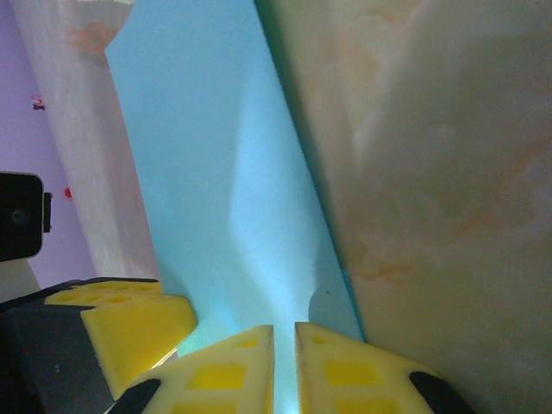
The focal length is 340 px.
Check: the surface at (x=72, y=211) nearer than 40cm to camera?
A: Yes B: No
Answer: B: No
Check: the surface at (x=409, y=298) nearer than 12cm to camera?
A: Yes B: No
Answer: A: Yes
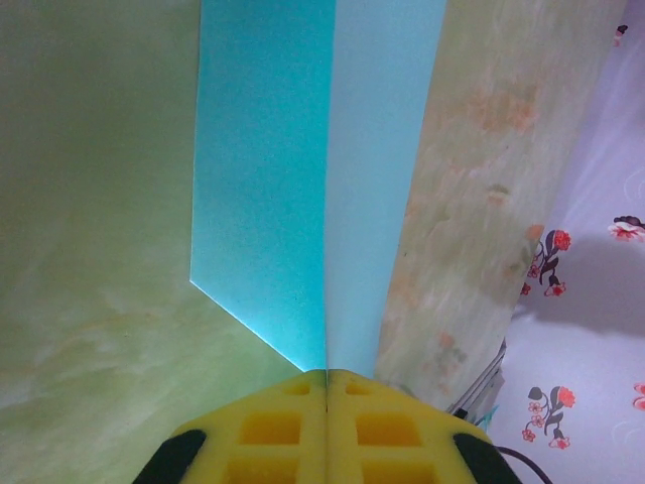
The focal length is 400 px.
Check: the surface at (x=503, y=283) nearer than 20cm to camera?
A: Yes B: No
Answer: B: No
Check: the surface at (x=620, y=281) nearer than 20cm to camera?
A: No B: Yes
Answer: A: No
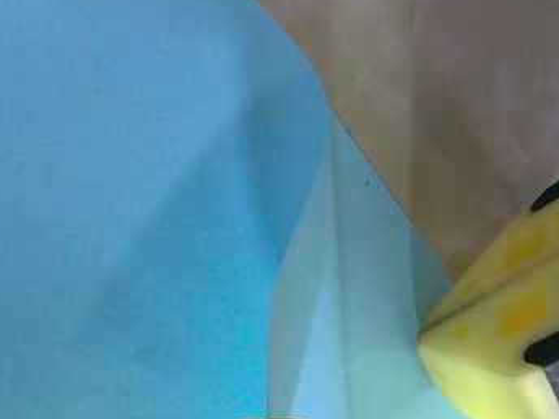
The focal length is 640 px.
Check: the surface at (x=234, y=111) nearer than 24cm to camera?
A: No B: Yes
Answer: B: Yes
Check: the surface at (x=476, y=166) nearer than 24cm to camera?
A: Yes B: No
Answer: A: Yes
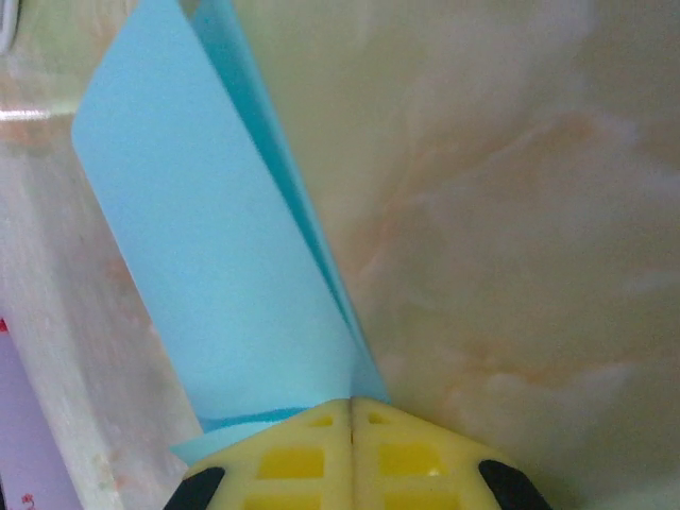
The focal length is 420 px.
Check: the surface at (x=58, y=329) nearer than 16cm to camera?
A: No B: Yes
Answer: A: No
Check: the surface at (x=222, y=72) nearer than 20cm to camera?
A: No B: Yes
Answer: B: Yes
